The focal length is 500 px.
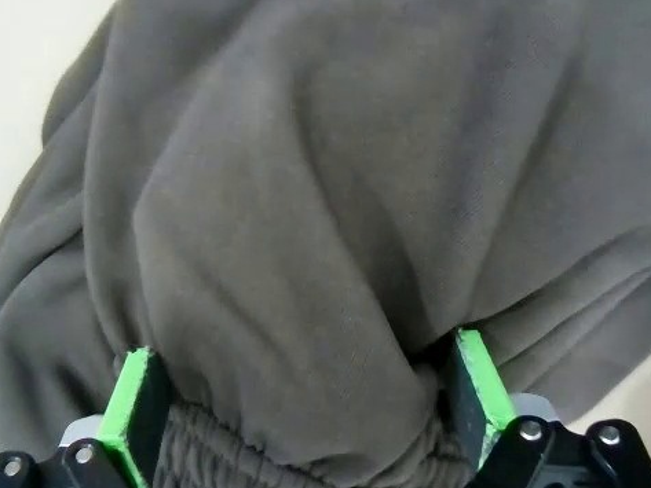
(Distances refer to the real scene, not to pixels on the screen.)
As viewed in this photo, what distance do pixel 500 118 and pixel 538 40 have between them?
19 mm

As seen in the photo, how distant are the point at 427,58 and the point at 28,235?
0.142 meters

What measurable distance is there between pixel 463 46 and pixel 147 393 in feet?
0.370

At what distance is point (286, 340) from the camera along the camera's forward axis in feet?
0.383

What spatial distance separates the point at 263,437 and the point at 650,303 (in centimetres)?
12.5

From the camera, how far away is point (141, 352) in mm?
129

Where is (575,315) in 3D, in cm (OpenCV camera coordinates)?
(7.2, 2.1, 13.1)

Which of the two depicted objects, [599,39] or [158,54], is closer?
[599,39]

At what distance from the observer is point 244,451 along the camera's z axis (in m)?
0.131

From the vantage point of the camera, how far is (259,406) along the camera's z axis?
123 millimetres

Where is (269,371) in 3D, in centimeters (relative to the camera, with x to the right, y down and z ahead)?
(-1.4, 3.1, 11.9)

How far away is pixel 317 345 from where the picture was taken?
0.116 m

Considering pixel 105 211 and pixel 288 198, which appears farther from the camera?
pixel 105 211

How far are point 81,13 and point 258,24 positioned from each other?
0.102 meters

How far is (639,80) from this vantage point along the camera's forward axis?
3.64 inches

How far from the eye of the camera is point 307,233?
4.38 inches

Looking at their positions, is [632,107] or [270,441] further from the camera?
[270,441]

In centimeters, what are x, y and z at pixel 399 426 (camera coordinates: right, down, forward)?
(1.9, 4.7, 12.2)

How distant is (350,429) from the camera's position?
0.394ft

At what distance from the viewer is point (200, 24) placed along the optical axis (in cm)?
11.6
